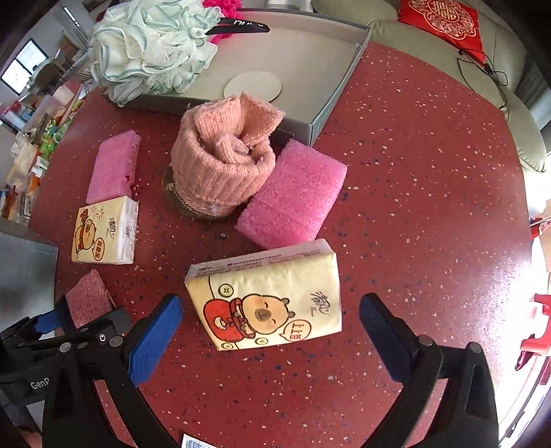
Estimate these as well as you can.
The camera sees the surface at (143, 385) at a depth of 127 millimetres.
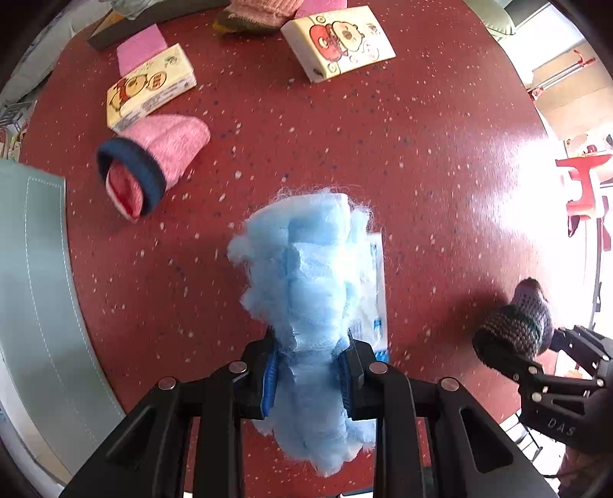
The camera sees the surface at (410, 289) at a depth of 160 millimetres.
